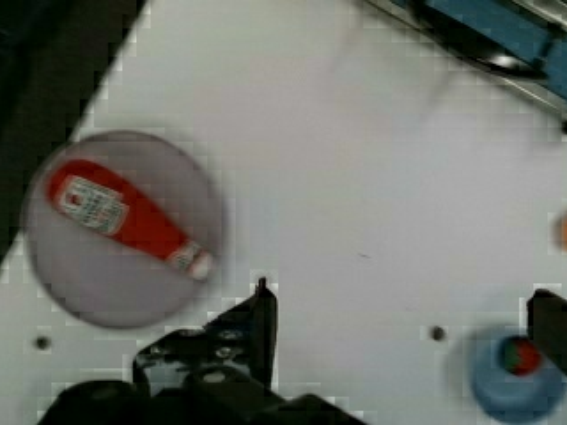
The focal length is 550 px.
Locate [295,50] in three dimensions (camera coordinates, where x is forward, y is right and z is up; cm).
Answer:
(64.3, 1.4, 19.1)

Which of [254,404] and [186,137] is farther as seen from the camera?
[186,137]

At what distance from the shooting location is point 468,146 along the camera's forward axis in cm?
66.1

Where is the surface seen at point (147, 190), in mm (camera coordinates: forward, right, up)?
(614, -151, 25)

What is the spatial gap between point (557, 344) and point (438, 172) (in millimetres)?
527

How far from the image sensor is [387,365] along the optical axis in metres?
0.642

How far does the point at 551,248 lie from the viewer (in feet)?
2.166

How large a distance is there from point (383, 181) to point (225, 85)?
0.714 feet

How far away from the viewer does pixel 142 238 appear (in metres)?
0.590

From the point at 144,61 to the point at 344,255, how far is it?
32.3cm

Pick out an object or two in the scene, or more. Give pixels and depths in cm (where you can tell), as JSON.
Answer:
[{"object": "little fruit", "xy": [518, 355]}, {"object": "blue door", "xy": [528, 43]}, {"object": "red ketchup bottle", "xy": [128, 218], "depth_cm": 59.0}, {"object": "white table", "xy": [351, 160], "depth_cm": 65.1}, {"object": "small blue cup", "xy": [512, 379]}, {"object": "round grey plate", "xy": [78, 282], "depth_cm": 61.8}]

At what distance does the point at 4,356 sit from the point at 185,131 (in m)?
0.321

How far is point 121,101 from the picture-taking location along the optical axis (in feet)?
2.044

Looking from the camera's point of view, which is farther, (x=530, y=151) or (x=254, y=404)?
(x=530, y=151)

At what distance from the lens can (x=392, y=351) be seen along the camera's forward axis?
644 millimetres

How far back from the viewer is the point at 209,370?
0.103 m

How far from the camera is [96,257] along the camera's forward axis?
621mm
